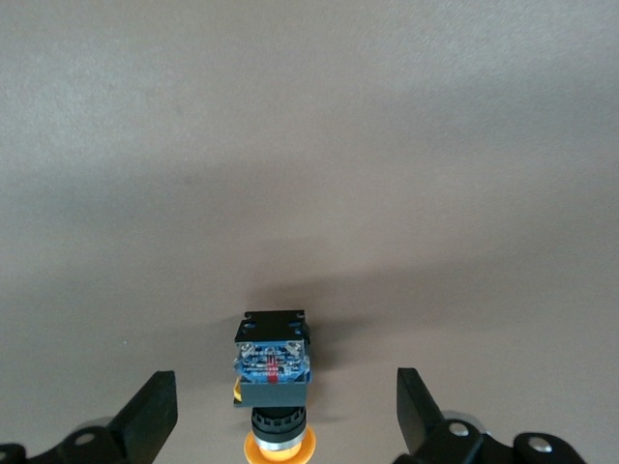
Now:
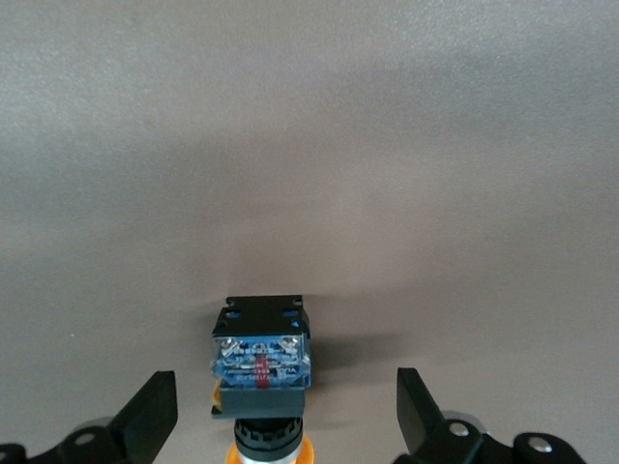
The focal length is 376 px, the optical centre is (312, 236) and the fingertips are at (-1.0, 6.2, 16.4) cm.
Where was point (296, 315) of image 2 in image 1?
[299, 325]
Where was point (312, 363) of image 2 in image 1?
[311, 361]
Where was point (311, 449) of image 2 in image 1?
[313, 436]
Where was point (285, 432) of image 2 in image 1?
[291, 419]
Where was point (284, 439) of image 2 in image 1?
[291, 424]
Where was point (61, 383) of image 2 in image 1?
[114, 380]
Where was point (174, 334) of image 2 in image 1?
[202, 339]
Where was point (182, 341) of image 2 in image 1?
[210, 344]
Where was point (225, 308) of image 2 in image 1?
[244, 321]
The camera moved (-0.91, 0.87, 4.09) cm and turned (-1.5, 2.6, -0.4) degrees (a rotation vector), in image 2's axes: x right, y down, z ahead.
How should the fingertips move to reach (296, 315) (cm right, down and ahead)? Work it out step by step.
Same point in image 1: (299, 325)
Lens distortion: small
Without the rotation = (299, 325) rotated by (1.5, -2.6, 0.4) degrees = (281, 315)
Parallax in x = 281 - 296 = -15 px
Pixels from centre = 281 - 312 = -31 px
Depth = (focal length * move right - pixels from centre * move ahead) / parallax = (376 * (-0.91) - (-31) * 4.09) / (-15) = (-342.16 - (-126.79)) / (-15) = -215.37 / (-15) = 14.4 cm
Right of the camera = (x - centre x) * depth / focal length = (296 - 312) * 14.4 / 376 = -0.6 cm
Down from the camera = (y - centre y) * depth / focal length = (315 - 236) * 14.4 / 376 = 3.0 cm
From the fingertips = (right, down, depth) - fingertips = (-0.6, 3.0, 14.4) - (-1.0, 6.2, 16.4) = (0.4, -3.2, -2.0) cm
Between the fingers? no
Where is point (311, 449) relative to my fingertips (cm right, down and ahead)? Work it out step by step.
Same point in image 1: (313, 436)
Lens distortion: small
Without the rotation = (313, 436) rotated by (1.5, -2.6, 0.4) degrees = (295, 424)
Parallax in y = 424 - 449 = -25 px
Pixels from centre = 424 - 236 = 188 px
Depth = (focal length * move down - pixels from centre * move ahead) / parallax = (376 * 0.87 - 188 * 4.09) / (-25) = (327.12 - 768.92) / (-25) = -441.8 / (-25) = 17.7 cm
Right of the camera ~ 0.0 cm
Down from the camera ~ 10.2 cm
From the fingertips = (right, down, depth) - fingertips = (0.0, 10.2, 17.7) - (-1.0, 6.2, 16.4) = (1.0, 4.0, 1.3) cm
Between the fingers? no
